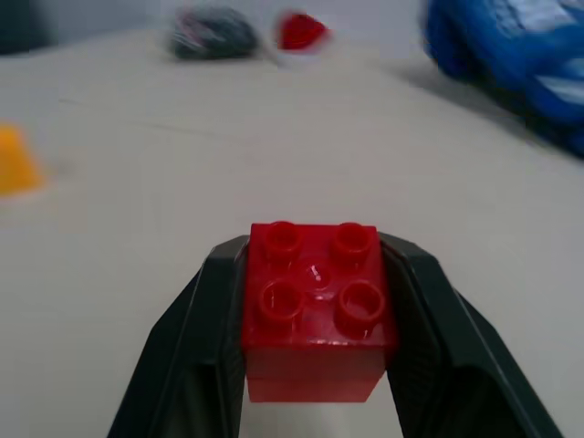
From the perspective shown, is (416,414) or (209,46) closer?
(416,414)

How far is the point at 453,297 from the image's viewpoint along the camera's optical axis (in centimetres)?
6.3

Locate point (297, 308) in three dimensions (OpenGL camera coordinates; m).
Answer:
(0.002, -0.018, -0.071)

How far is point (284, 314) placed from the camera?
72 millimetres

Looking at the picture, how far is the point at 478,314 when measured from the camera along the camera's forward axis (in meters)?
0.062

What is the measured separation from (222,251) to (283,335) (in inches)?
0.86

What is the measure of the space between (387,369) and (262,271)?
34 mm

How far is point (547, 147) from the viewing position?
1.038ft

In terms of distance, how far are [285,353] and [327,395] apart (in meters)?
0.027

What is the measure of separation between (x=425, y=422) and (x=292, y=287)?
33 mm

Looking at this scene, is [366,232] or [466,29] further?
[466,29]

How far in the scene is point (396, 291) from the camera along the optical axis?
73mm

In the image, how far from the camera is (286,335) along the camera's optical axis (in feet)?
0.230

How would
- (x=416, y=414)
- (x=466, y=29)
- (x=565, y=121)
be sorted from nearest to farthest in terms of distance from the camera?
(x=416, y=414) < (x=565, y=121) < (x=466, y=29)

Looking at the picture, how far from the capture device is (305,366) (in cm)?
7.6

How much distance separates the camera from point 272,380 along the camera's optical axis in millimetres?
83

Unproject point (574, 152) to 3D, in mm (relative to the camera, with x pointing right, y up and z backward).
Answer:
(248, 56, -306)

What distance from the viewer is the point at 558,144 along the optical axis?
0.317 meters

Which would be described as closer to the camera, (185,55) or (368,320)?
(368,320)

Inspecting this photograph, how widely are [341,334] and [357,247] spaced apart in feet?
0.065

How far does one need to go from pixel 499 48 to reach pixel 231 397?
1.355 ft

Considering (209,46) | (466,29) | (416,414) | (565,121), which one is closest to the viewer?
(416,414)

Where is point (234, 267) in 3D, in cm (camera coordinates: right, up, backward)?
(-1.0, -1.0, -7.1)
